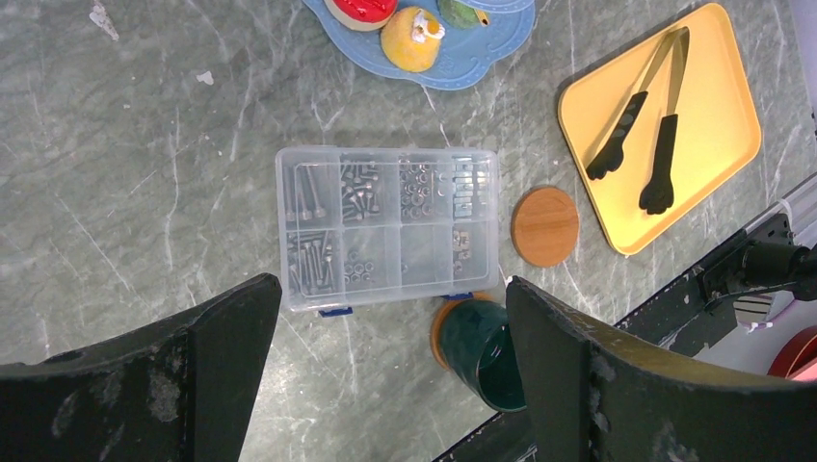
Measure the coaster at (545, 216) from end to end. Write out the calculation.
Actual size ~ 8.9 cm
Opposite edges: (544, 187), (544, 266)
Size in the image = 266 - 187 = 79 px
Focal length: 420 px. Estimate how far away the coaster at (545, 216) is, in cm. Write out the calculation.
Distance = focal length * actual size / size in the image = 420 * 8.9 / 79 = 47.3 cm
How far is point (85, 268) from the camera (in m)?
0.32
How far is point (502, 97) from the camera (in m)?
0.44
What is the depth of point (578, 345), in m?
0.09
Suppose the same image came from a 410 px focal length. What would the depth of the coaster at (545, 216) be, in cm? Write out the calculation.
Distance = focal length * actual size / size in the image = 410 * 8.9 / 79 = 46.2 cm
